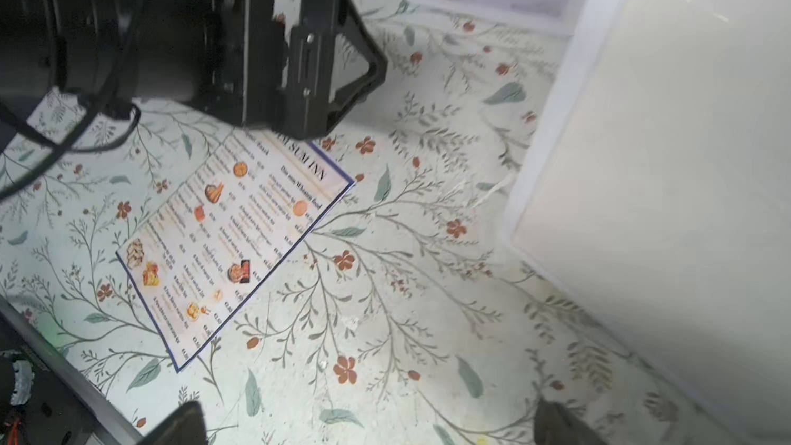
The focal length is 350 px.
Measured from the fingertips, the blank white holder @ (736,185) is 0.14 meters away.
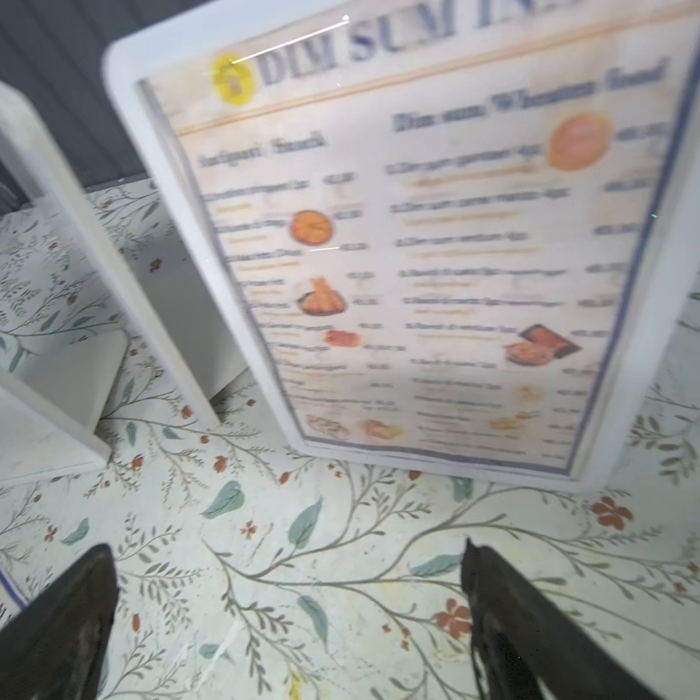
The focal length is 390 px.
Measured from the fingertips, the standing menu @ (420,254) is 0.10 meters away.
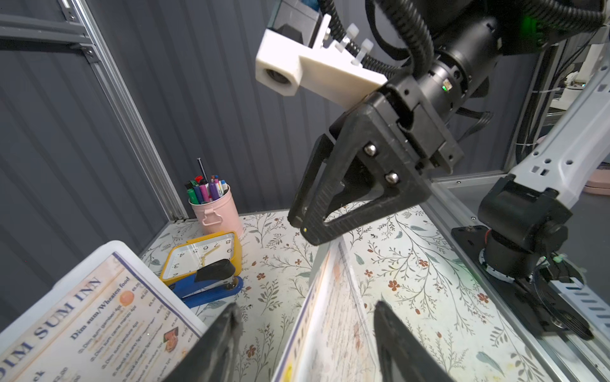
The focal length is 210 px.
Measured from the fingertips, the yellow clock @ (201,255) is 0.43 meters away.
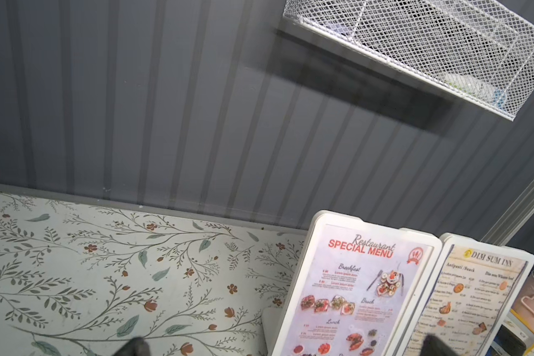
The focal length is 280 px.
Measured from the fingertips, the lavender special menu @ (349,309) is 0.25 meters away.
